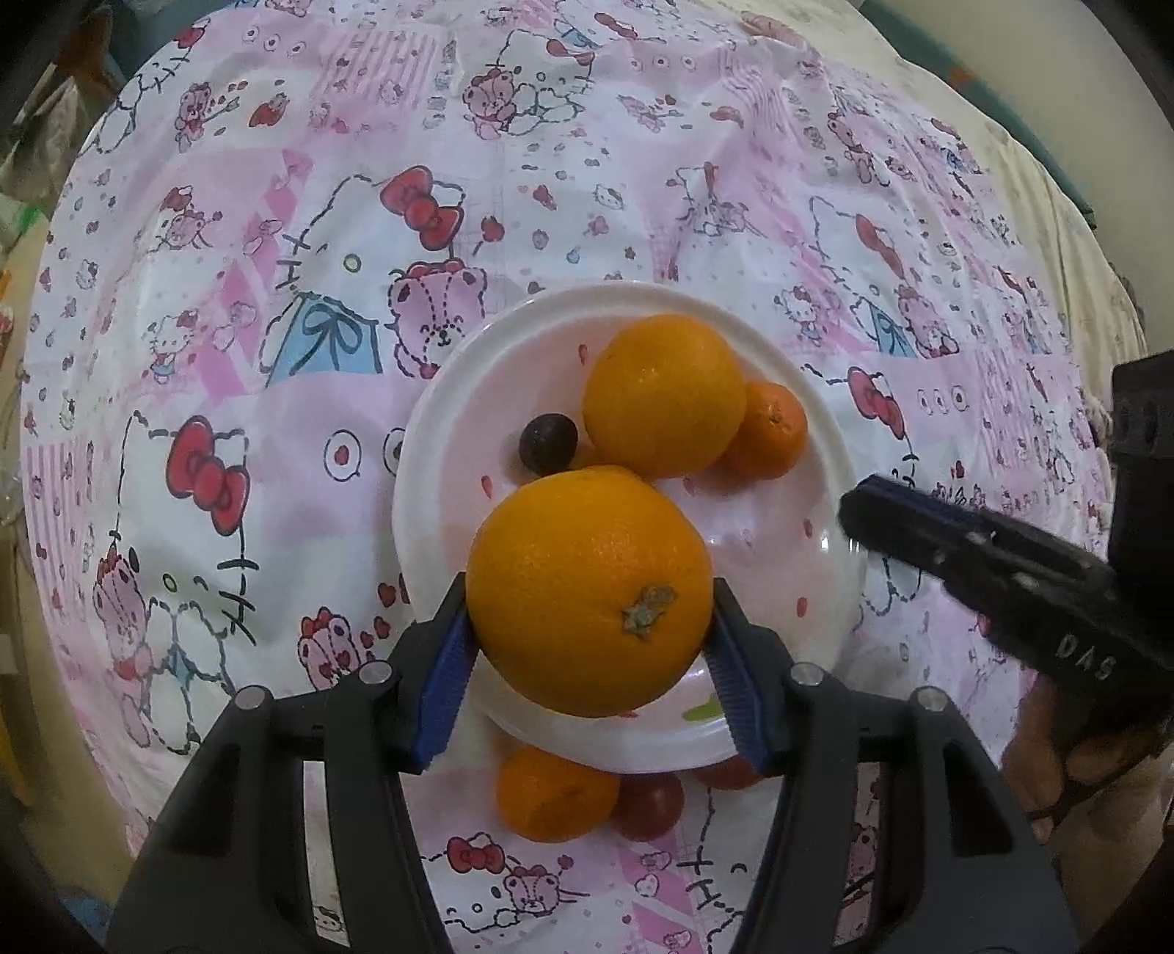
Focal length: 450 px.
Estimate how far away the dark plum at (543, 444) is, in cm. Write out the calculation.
Physical size: about 2.3 cm
Edges: (518, 451), (578, 436)
Size in the image = sqrt((578 - 518)^2 + (451 - 436)^2) = 62 px
Distance = focal length * physical size / size in the image = 450 * 2.3 / 62 = 16.7 cm
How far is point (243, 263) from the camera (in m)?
0.15
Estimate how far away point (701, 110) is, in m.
0.25
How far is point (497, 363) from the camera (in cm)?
16.7
